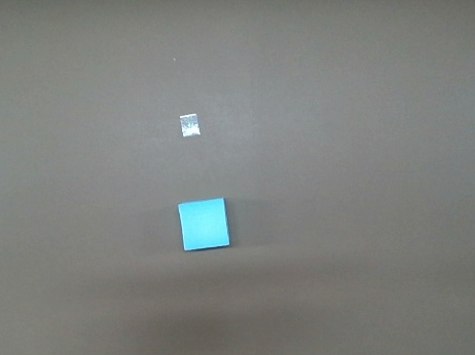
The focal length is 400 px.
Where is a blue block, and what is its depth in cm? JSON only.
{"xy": [204, 219], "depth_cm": 54.3}
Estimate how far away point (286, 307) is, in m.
0.585
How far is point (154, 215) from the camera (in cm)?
57.7
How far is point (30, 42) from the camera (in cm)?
54.8
